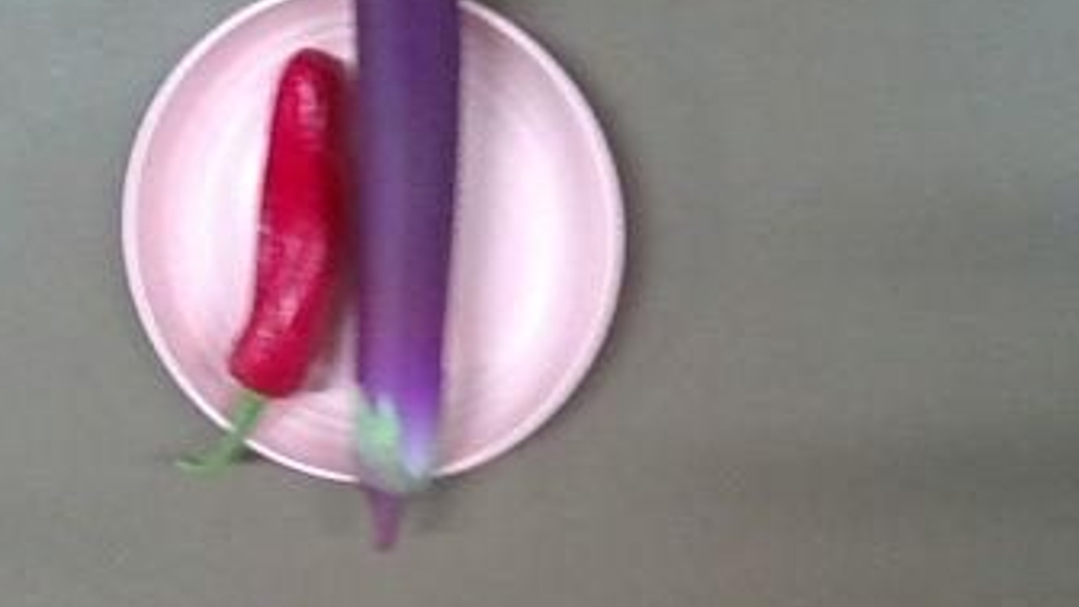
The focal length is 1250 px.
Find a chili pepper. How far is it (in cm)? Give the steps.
Position in the image: (303, 213)
Opposite edges: (241, 448), (340, 62)
Size in the image = √((340 − 241)² + (448 − 62)²) = 398 px
Actual size ≈ 15.9 cm
Depth = focal length × actual size / size in the image = 1250 × 15.9 / 398 = 49.9 cm
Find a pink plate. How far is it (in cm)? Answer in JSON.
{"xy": [537, 191], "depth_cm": 49.4}
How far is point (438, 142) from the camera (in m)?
0.447
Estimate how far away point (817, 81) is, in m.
0.480
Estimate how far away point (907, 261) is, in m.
0.494
